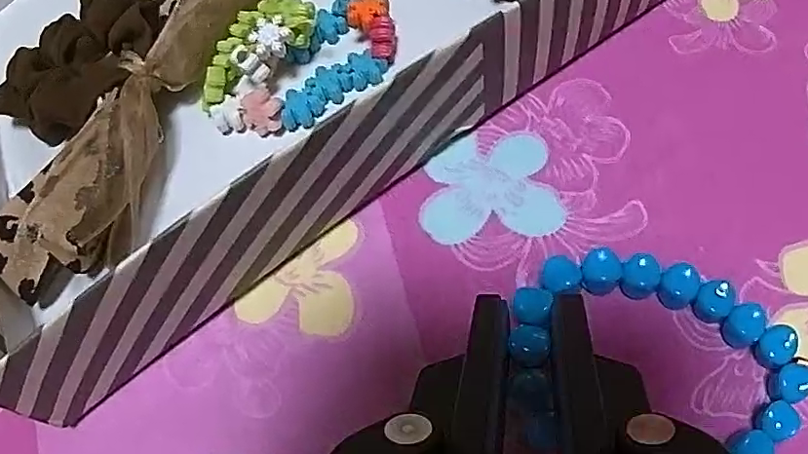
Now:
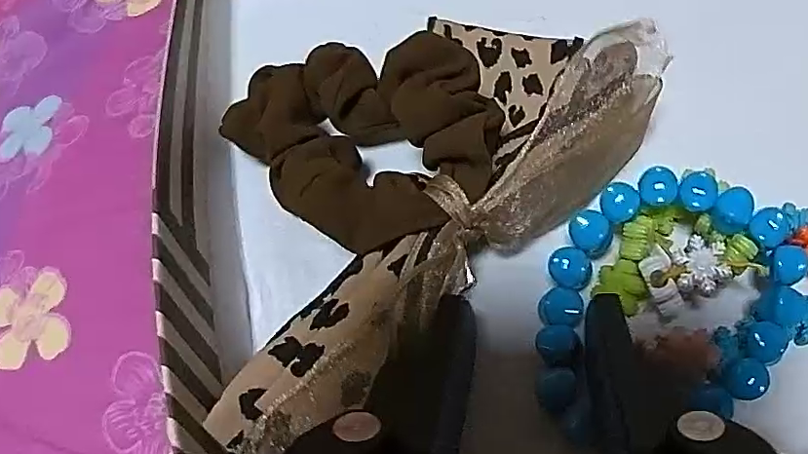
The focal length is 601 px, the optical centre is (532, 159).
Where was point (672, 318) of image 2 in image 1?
[259, 85]
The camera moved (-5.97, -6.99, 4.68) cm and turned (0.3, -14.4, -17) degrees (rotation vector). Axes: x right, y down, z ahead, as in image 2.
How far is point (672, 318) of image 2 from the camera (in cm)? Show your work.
Same point in image 1: (259, 85)
Lens distortion: too large to triangulate
Depth by eye ≈ 12.7 cm
